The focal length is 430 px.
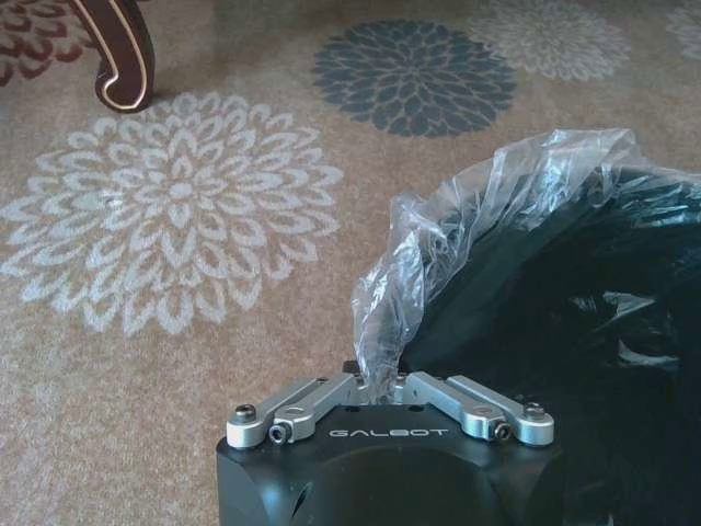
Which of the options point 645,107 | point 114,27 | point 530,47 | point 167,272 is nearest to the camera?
point 167,272

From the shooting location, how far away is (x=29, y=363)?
0.454 metres

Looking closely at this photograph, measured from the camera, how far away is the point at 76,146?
637 millimetres

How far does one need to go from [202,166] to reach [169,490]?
0.428 meters

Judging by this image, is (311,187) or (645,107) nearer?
(311,187)

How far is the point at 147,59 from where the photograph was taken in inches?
25.02

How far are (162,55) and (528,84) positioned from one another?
66.9 centimetres

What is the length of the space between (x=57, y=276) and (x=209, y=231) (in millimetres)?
184

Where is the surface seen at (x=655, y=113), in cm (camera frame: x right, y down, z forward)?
(53.8, -27.6, 76.0)

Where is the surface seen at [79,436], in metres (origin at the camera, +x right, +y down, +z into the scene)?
(-0.266, 0.164, 0.417)

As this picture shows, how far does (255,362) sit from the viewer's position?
47.0 cm

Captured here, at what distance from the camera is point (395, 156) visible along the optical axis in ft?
2.175

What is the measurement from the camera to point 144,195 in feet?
1.939

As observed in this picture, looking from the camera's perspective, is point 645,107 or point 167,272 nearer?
point 167,272

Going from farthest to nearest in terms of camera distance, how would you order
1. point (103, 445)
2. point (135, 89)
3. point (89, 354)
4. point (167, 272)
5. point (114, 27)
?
point (135, 89) > point (114, 27) > point (167, 272) > point (89, 354) > point (103, 445)

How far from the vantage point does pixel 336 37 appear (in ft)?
2.763

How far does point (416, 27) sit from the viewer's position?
0.879 metres

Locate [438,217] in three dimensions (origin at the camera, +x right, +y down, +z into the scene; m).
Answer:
(0.036, -0.022, 0.182)

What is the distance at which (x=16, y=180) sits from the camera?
59.4 cm

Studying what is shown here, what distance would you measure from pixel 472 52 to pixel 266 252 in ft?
1.978

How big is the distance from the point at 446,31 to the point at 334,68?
27.2 centimetres

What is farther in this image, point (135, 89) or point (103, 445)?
point (135, 89)

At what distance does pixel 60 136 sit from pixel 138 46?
0.182 m
